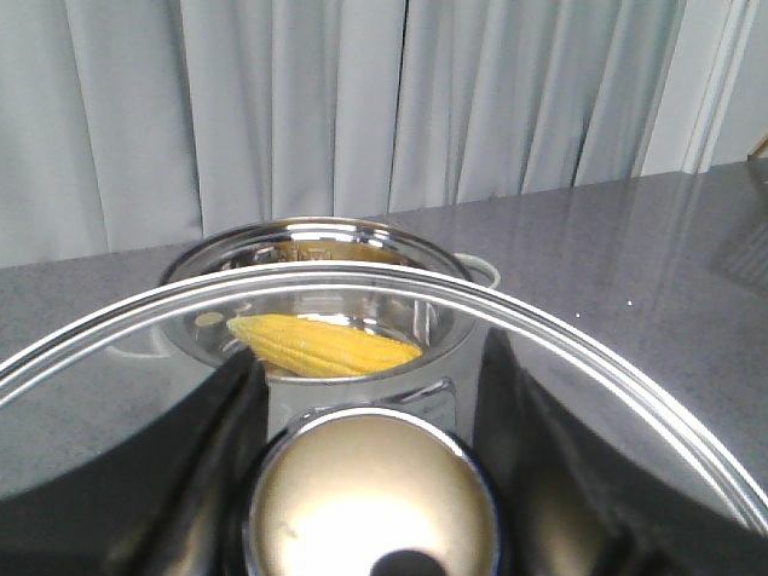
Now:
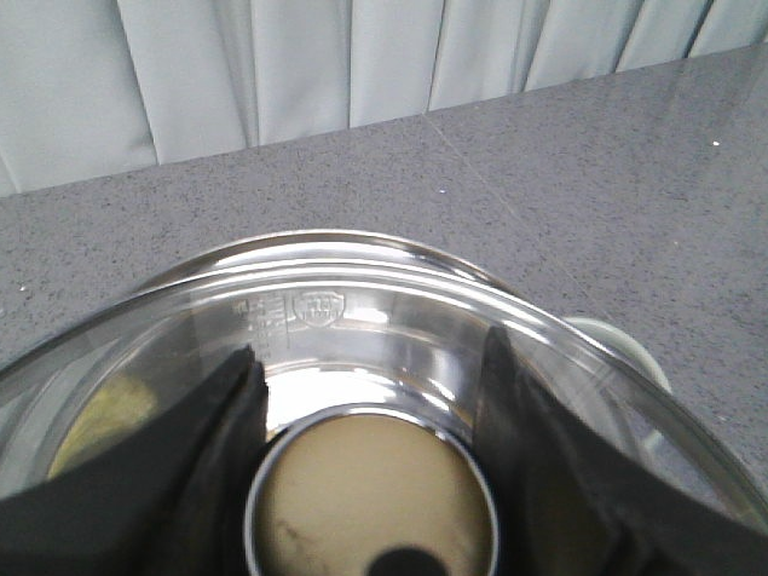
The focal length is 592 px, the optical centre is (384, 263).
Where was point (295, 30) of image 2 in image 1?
[299, 153]
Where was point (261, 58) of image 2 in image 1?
[277, 170]
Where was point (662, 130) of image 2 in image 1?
[550, 223]
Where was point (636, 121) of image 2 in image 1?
[533, 219]
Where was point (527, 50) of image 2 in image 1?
[454, 175]
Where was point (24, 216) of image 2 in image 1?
[115, 262]
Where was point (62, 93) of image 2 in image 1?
[151, 184]
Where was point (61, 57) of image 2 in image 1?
[155, 161]
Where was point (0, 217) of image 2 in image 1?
[99, 263]
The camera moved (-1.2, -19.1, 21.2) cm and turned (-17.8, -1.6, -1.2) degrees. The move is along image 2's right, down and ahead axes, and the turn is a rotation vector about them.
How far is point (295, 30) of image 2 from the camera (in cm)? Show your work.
In image 1: (299, 153)
Lens distortion: small
Without the rotation = (299, 153) rotated by (17.8, 1.6, 1.2) degrees = (312, -57)
Disparity in y = -57 − 30 = -87 px
Pixels from centre = -57 − 263 = -320 px
Depth = (focal length × move down − pixels from centre × move ahead) ÷ disparity = (592 × (-19.1) − (-320) × 21.2) ÷ (-87) = (-11307.2 − (-6784)) ÷ (-87) = -4523.2 ÷ (-87) = 52.0 cm
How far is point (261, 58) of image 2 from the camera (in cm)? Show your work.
In image 1: (277, 170)
Lens distortion: small
Without the rotation = (277, 170) rotated by (17.8, 1.6, 1.2) degrees = (288, -36)
Disparity in y = -36 − 58 = -94 px
Pixels from centre = -36 − 263 = -299 px
Depth = (focal length × move down − pixels from centre × move ahead) ÷ disparity = (592 × (-19.1) − (-299) × 21.2) ÷ (-94) = (-11307.2 − (-6338.8)) ÷ (-94) = -4968.4 ÷ (-94) = 52.9 cm
